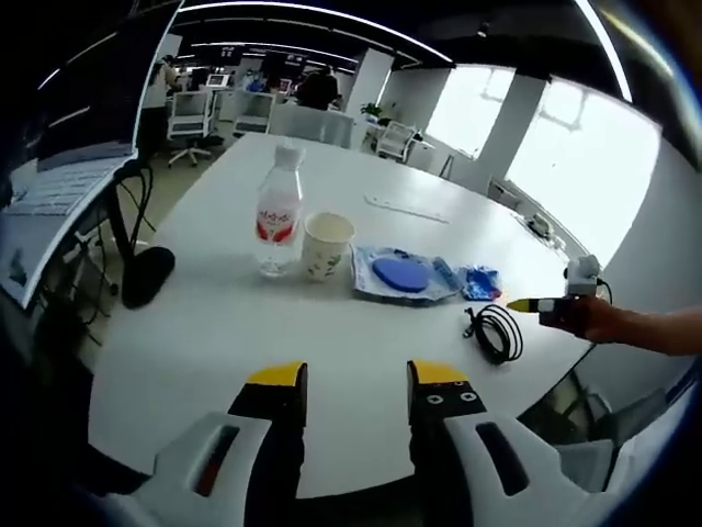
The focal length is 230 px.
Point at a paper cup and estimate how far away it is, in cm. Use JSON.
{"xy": [327, 244], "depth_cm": 27.6}
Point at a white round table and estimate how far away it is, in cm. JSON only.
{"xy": [208, 329], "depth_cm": 21.3}
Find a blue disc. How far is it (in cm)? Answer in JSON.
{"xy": [400, 275], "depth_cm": 37.8}
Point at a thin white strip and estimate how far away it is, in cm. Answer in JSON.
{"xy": [406, 208], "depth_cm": 66.1}
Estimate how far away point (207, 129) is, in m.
1.868
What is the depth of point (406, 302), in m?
0.355
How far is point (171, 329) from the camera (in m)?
0.190
